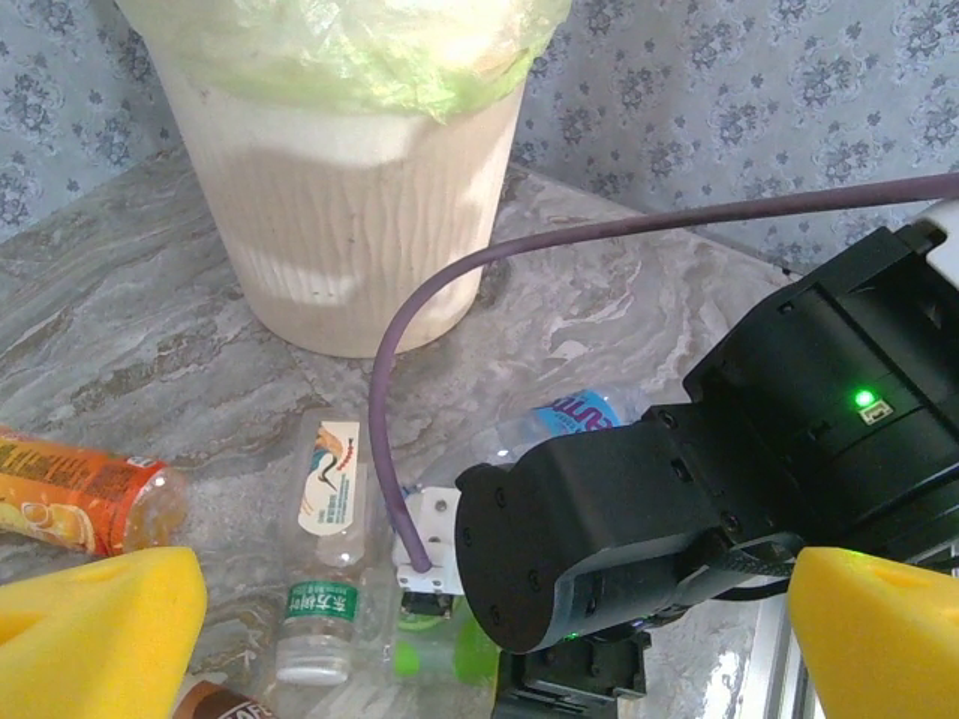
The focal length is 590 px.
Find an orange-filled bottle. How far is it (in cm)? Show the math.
Location: (87, 501)
Endpoints: (75, 548), (97, 450)
Size in pixels = √((97 - 75)² + (548 - 450)²) = 100 px
Real size ≈ 5.7 cm
Depth = focal length × real size / size in pixels = 590 × 5.7 / 100 = 33.6 cm
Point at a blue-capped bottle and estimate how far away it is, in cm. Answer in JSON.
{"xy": [507, 448], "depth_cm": 45.3}
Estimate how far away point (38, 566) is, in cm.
36.3
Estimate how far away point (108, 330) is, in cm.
48.3
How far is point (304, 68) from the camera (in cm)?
27.4
